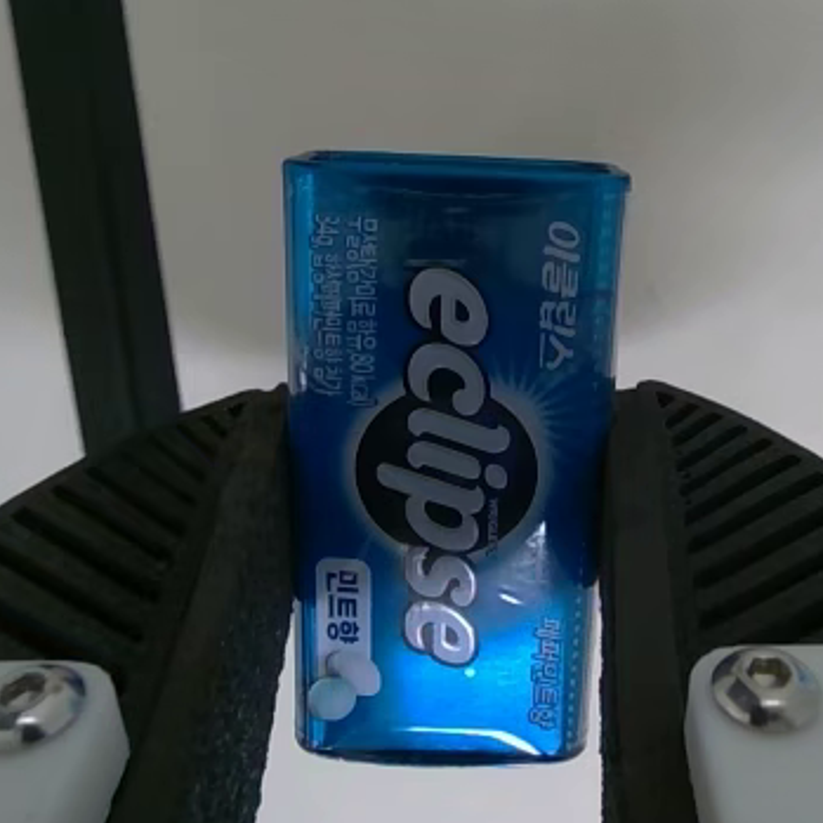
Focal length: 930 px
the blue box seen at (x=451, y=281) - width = 4 cm
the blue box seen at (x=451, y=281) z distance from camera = 10 cm
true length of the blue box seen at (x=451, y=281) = 7 cm
